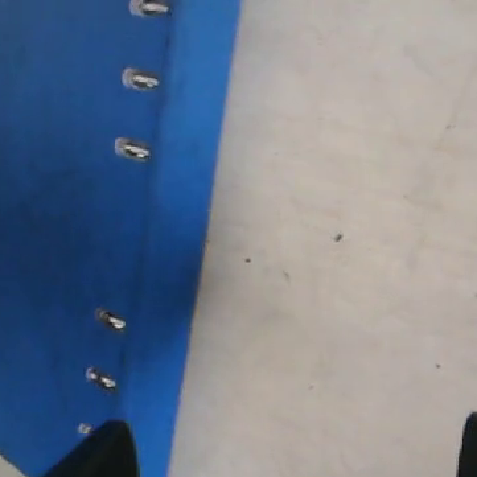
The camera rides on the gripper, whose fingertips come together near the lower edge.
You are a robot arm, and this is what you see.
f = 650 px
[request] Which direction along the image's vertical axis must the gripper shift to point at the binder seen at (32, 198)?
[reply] Up, toward the binder seen at (32, 198).
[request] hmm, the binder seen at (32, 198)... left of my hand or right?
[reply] Confirmed: left.
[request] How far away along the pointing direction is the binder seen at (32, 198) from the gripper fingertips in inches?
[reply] It's 4.4 inches.
